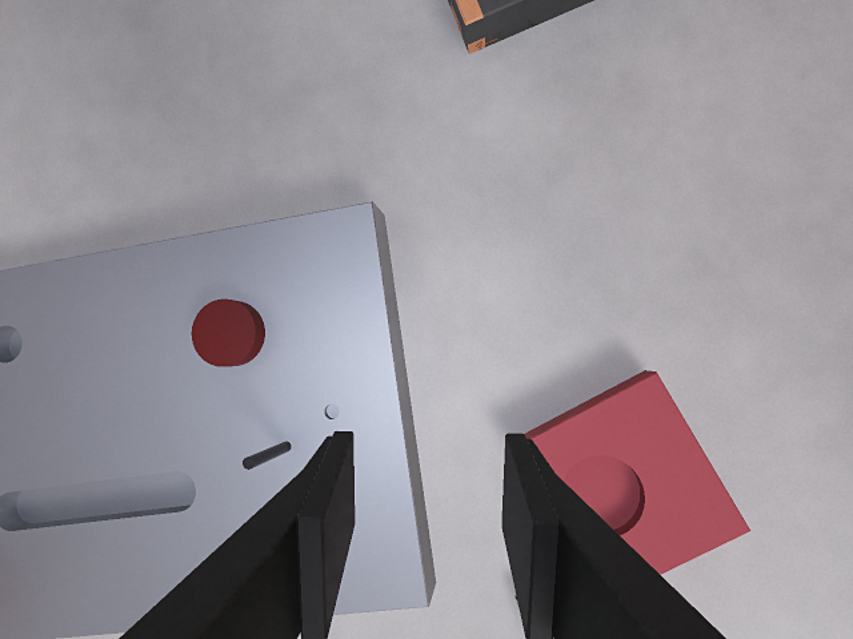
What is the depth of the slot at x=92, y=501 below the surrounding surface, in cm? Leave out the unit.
1.1
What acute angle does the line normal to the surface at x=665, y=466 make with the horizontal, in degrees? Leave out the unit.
90
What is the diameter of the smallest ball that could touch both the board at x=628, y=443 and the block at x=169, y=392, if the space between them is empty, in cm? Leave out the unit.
3.9
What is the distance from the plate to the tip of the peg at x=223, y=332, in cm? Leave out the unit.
0.9
